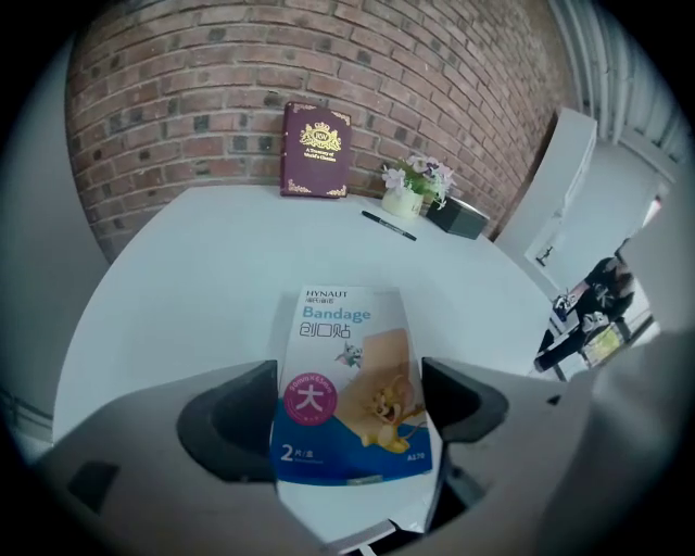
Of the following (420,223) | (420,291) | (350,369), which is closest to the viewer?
(350,369)

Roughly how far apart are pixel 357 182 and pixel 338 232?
1.005 ft

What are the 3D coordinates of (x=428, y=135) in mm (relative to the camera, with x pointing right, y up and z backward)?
(269, 482, -415)

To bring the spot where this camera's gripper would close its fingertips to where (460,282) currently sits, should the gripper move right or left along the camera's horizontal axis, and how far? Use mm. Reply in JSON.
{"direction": "right", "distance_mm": 205}

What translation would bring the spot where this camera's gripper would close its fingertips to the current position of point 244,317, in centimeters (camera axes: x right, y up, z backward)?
(-10.4, 1.6, -2.4)

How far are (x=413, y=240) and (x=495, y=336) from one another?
242 millimetres

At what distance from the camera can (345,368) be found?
82 mm

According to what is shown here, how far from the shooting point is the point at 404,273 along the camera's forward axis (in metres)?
0.245

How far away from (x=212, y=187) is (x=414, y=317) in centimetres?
53.8

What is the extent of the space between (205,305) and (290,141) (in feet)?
1.142

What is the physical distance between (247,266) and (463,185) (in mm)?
891

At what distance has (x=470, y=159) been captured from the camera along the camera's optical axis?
1.693 ft

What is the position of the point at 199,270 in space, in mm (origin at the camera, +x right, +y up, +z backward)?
(-175, 8, -152)

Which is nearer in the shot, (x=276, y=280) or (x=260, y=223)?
(x=276, y=280)

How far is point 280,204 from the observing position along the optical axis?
1.029 ft

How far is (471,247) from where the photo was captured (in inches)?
18.10

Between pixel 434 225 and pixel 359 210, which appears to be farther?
pixel 434 225

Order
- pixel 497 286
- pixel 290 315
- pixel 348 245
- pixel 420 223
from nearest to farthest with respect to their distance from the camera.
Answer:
pixel 290 315, pixel 348 245, pixel 497 286, pixel 420 223

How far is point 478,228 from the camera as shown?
1.614ft

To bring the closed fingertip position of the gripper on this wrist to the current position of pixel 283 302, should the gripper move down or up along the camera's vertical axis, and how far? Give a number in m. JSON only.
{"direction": "up", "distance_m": 0.028}

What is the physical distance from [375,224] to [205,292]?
1.066ft

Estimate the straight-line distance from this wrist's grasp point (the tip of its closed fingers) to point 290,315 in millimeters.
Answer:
77

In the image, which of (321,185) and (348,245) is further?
(321,185)

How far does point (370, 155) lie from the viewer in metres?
0.428

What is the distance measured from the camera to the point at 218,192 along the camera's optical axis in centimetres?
30.3

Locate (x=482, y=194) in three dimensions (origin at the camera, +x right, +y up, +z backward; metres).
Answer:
(0.739, 0.457, -0.695)

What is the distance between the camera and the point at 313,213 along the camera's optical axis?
0.315 meters
